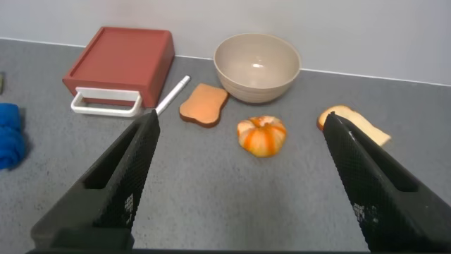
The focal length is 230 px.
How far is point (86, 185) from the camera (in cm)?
7.7
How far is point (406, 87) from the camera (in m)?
0.61
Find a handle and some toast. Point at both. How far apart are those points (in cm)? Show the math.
Handle: pixel (85, 92), depth ≈ 52.0 cm
Toast: pixel (381, 137), depth ≈ 48.8 cm
Difference in the image plane ≈ 66.3 cm
Depth difference = 52.0 − 48.8 = 3.2 cm
Straight-line distance = √(difference in the image plane² + depth difference²) = √(66.3² + 3.2²) = 66.4 cm
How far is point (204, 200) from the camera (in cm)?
42.6
